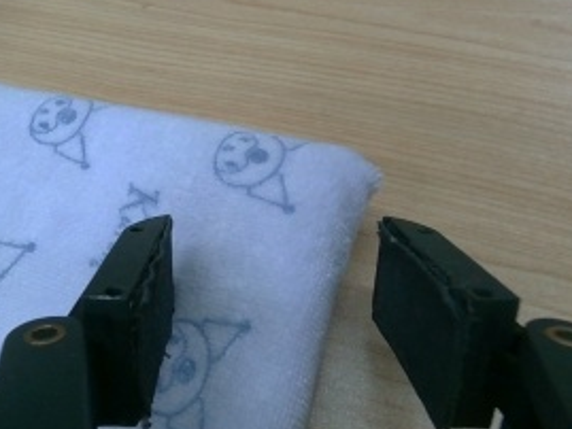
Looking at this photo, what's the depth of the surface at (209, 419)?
approx. 8.2 cm

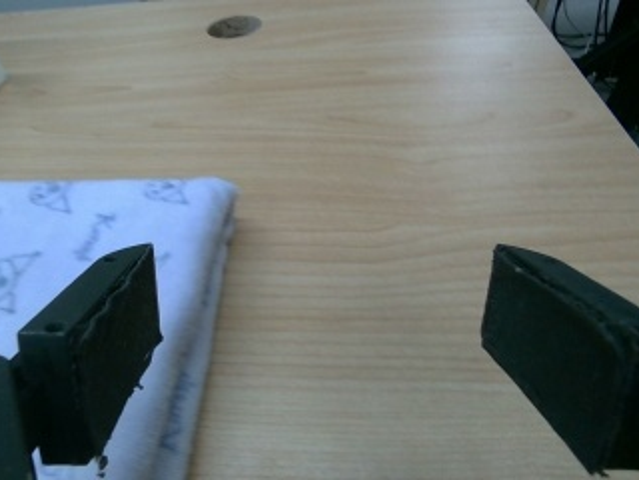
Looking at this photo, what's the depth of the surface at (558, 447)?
approx. 13.8 cm

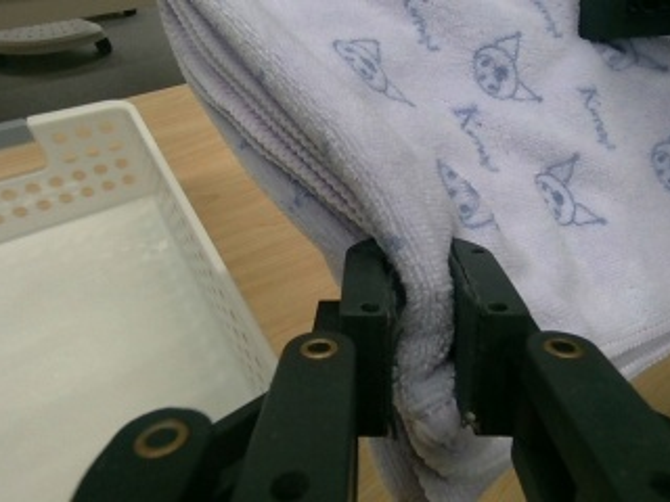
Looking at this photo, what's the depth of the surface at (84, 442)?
approx. 25.6 cm

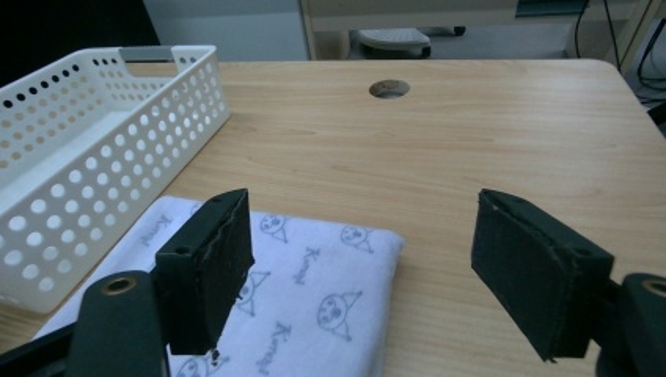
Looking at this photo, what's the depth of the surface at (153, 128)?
approx. 29.6 cm

